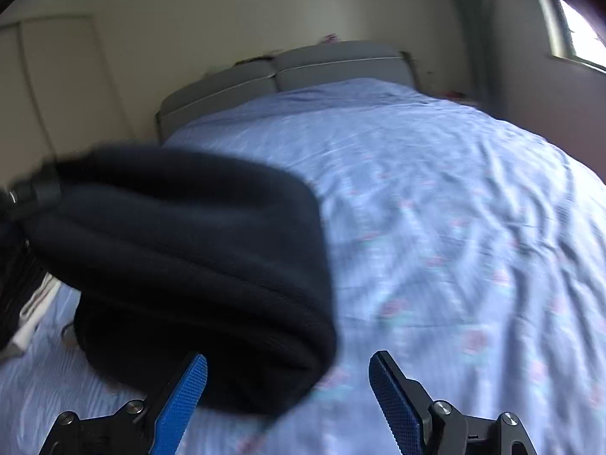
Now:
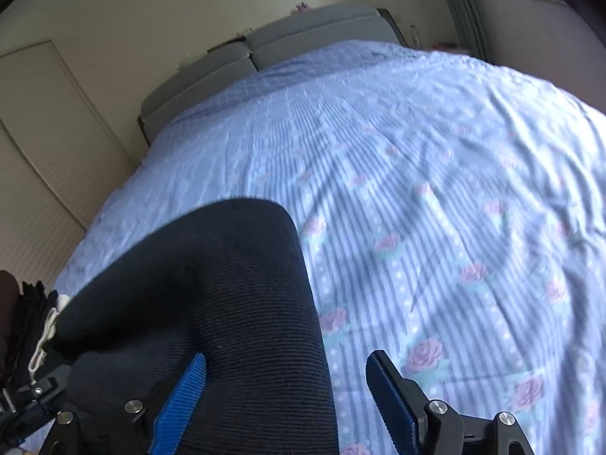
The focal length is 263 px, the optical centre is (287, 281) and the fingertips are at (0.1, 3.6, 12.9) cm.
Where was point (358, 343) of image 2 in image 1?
[339, 298]
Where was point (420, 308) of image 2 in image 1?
[394, 279]
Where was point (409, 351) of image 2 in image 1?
[379, 305]
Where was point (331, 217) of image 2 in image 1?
[330, 215]
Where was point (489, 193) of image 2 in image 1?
[457, 212]
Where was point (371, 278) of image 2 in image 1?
[353, 257]
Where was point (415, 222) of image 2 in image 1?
[395, 224]
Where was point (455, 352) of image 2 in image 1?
[418, 308]
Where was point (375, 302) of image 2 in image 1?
[354, 273]
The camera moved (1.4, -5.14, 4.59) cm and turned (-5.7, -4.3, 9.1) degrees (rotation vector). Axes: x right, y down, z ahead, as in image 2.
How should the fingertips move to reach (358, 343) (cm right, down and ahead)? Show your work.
In image 1: (339, 298)
Lens distortion: small
Corrected for the turn = (339, 298) rotated by (5.7, 4.3, -9.1) degrees = (360, 262)
Parallax in y = 262 − 343 = -81 px
Pixels from centre = 262 − 281 = -19 px
Depth = (focal length × move down − pixels from centre × move ahead) / parallax = (263 × (-5.14) − (-19) × 4.59) / (-81) = (-1351.82 − (-87.21)) / (-81) = -1264.61 / (-81) = 15.6 cm
Right of the camera ≈ 4.5 cm
Down from the camera ≈ 3.9 cm
Offset = (right, down, depth) − fingertips = (4.5, 3.9, 15.6) − (0.1, 3.6, 12.9) = (4.4, 0.3, 2.7) cm
Between the fingers? no
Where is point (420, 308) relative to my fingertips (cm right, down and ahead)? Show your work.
In image 1: (394, 279)
Lens distortion: large, but it has little effect on this depth
Corrected for the turn = (394, 279) rotated by (5.7, 4.3, -9.1) degrees = (415, 233)
Parallax in y = 233 − 308 = -75 px
Pixels from centre = 233 − 281 = -48 px
Depth = (focal length × move down − pixels from centre × move ahead) / parallax = (263 × (-5.14) − (-48) × 4.59) / (-75) = (-1351.82 − (-220.32)) / (-75) = -1131.5 / (-75) = 15.1 cm
Right of the camera ≈ 8.5 cm
Down from the camera ≈ 1.7 cm
Offset = (right, down, depth) − fingertips = (8.5, 1.7, 15.1) − (0.1, 3.6, 12.9) = (8.4, -1.9, 2.2) cm
Between the fingers? no
